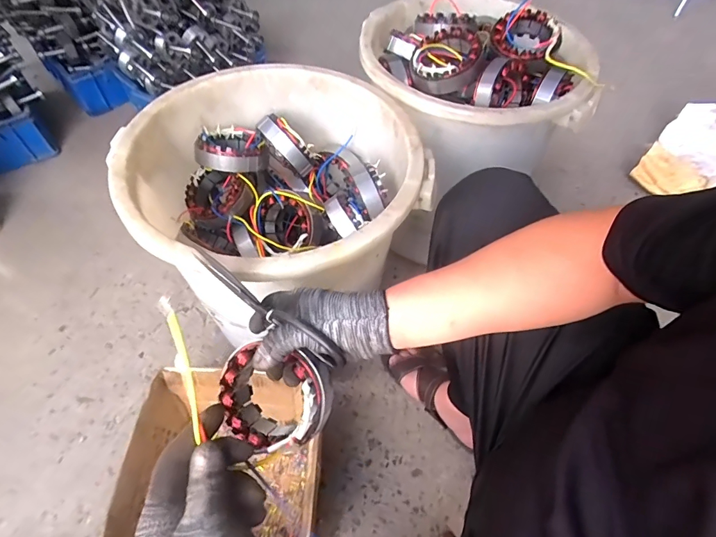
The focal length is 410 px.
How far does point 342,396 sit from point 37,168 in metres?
1.127

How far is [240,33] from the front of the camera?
1214 millimetres

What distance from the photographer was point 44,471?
29.97 inches

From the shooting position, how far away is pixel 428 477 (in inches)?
30.80

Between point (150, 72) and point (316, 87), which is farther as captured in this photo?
point (150, 72)

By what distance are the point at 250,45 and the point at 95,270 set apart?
2.576 feet

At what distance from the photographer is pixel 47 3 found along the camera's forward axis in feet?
3.901

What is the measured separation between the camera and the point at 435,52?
0.686 meters

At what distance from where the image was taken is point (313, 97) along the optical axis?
702mm

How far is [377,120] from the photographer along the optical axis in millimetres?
663

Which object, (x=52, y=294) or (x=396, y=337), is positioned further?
(x=52, y=294)

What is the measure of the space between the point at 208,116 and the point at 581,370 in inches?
25.79

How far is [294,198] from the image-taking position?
2.116ft

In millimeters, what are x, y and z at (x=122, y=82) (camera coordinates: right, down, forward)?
(-743, -584, 1303)

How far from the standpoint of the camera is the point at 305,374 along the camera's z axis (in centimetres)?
40.2

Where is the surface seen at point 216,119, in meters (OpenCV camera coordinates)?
(-0.241, -0.254, 0.706)

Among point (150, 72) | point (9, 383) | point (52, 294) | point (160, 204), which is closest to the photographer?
point (160, 204)

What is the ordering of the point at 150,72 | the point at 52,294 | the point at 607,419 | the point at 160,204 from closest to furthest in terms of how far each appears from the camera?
the point at 607,419 → the point at 160,204 → the point at 52,294 → the point at 150,72

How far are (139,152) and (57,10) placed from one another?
1.022 meters

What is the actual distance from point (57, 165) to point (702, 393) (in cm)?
148.5

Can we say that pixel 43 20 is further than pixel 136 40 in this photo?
Yes

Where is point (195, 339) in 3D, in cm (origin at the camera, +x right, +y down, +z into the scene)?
(-35.1, 15.5, 89.5)

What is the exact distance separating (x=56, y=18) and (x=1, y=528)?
4.291 feet
